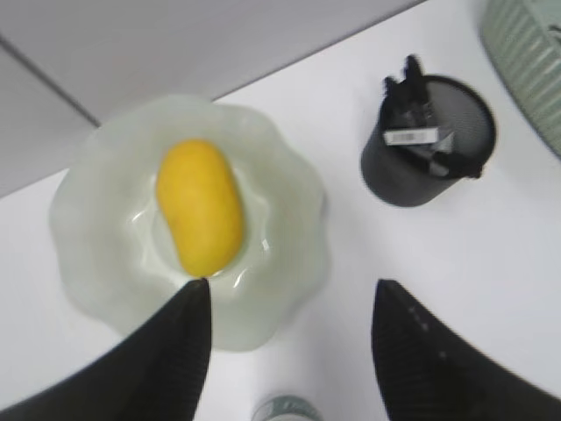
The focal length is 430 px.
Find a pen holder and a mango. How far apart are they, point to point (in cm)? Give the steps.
Pen holder: at (404, 184), depth: about 33.3 cm
Mango: at (197, 196), depth: about 33.8 cm
Difference across the image: about 16.1 cm
Depth difference = 33.8 - 33.3 = 0.5 cm
Distance = sqrt(difference across the image^2 + depth difference^2) = sqrt(16.1^2 + 0.5^2) = 16.1 cm
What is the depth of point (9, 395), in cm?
35.6
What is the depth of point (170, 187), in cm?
34.6
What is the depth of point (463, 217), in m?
0.387
